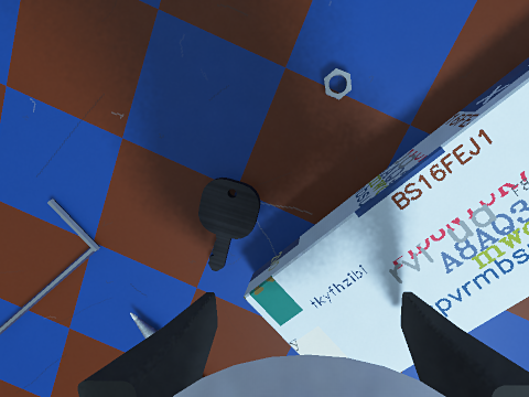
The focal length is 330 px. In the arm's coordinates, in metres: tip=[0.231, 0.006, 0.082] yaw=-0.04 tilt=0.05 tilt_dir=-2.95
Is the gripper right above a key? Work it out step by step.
Key: pixel (227, 215)
Spot straight below the gripper: (308, 296)
Offset right in the image ≈ -0.035 m
Offset up in the image ≈ 0.027 m
Image right, in the arm's axes = (cos(yaw), sin(yaw)) = (cos(-0.04), sin(-0.04)) = (0.999, -0.040)
Image up, in the arm's axes = (-sin(yaw), cos(yaw)) = (0.040, 0.999)
Move = offset right × image right + offset up × image up = -0.035 × (0.999, -0.040) + 0.027 × (0.040, 0.999) = (-0.034, 0.028) m
Goal = tip + move = (0.231, 0.006) + (-0.034, 0.028) = (0.197, 0.034) m
Distance to move = √((-0.034)² + 0.028²) = 0.044 m
Lined up (within 0.02 m)? 0.044 ≥ 0.02, so no
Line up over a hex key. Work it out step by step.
Hex key: pixel (63, 274)
Spot straight below the gripper: (308, 296)
Offset right in the image ≈ -0.120 m
Offset up in the image ≈ -0.004 m
Image right, in the arm's axes = (cos(yaw), sin(yaw)) = (cos(-0.04), sin(-0.04)) = (0.999, -0.040)
Image up, in the arm's axes = (-sin(yaw), cos(yaw)) = (0.040, 0.999)
Move = offset right × image right + offset up × image up = -0.120 × (0.999, -0.040) + (-0.004) × (0.040, 0.999) = (-0.120, 0.001) m
Goal = tip + move = (0.231, 0.006) + (-0.120, 0.001) = (0.111, 0.007) m
Distance to move = √((-0.120)² + 0.001²) = 0.120 m
Lined up before moving (within 0.02 m)? 0.120 ≥ 0.02, so no
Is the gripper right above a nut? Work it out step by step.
Nut: pixel (342, 74)
Spot straight below the gripper: (308, 296)
Offset right in the image ≈ 0.013 m
Offset up in the image ≈ 0.083 m
Image right, in the arm's axes = (cos(yaw), sin(yaw)) = (cos(-0.04), sin(-0.04)) = (0.999, -0.040)
Image up, in the arm's axes = (-sin(yaw), cos(yaw)) = (0.040, 0.999)
Move = offset right × image right + offset up × image up = 0.013 × (0.999, -0.040) + 0.083 × (0.040, 0.999) = (0.016, 0.082) m
Goal = tip + move = (0.231, 0.006) + (0.016, 0.082) = (0.247, 0.088) m
Distance to move = √(0.016² + 0.082²) = 0.084 m
Lined up (within 0.02 m)? 0.084 ≥ 0.02, so no
